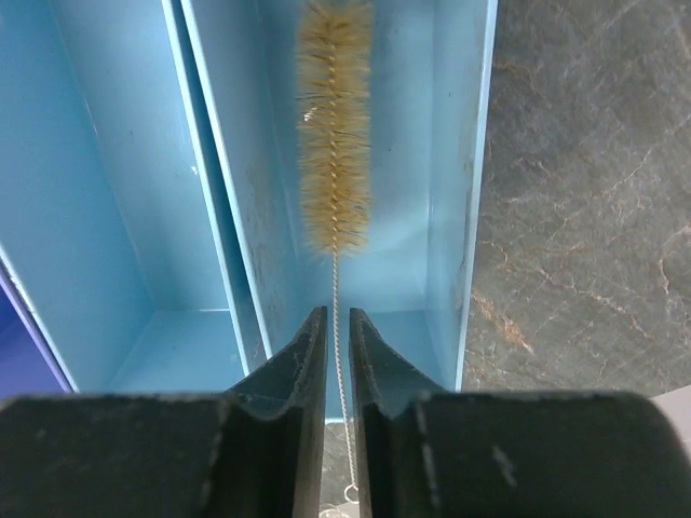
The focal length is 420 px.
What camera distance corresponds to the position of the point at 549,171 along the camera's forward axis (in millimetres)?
194

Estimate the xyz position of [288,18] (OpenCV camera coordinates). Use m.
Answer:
(-0.020, -0.090, 0.157)

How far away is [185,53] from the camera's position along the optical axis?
0.10m

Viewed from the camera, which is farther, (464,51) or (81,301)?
(81,301)

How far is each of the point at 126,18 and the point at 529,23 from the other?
0.504 feet

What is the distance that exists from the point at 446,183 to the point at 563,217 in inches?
3.37

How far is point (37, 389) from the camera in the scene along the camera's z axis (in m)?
0.18

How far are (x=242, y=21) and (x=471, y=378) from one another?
232 mm

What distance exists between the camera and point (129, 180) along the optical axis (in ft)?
0.63

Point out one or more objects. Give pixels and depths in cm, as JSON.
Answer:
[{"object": "tan bottle brush", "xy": [334, 130], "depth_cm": 17.1}, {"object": "light blue tray", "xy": [454, 161], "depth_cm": 14.2}]

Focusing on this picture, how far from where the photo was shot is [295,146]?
0.593 feet

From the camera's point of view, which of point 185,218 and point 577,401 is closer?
point 577,401

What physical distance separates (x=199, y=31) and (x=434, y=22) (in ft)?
0.31

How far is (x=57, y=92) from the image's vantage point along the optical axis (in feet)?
0.52

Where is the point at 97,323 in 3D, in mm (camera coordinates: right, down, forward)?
(-106, 27, 181)

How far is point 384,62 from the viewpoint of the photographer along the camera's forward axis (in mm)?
166

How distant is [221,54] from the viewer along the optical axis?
0.12 metres
